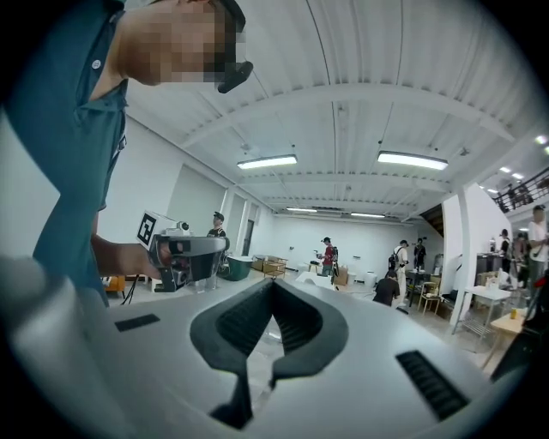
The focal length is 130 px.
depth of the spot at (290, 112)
140.8 cm
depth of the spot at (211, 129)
163.7 cm
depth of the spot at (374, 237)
413.0 cm
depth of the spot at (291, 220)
549.5 cm
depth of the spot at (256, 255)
520.8 cm
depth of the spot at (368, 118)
117.9 cm
